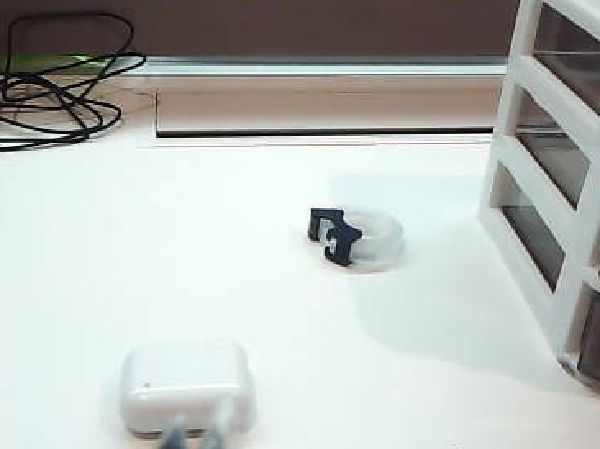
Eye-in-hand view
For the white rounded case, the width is 3.8 centimeters.
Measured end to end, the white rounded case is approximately 5.4 centimeters.
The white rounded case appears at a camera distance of 30.3 centimeters.
